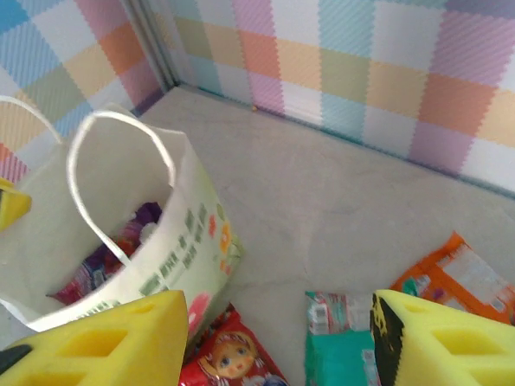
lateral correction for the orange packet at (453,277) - Right.
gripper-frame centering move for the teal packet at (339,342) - Right: 76 mm / down: 276 mm.
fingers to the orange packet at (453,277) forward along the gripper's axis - 264 mm.
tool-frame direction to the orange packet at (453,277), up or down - Down.
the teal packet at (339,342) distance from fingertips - 353 mm.
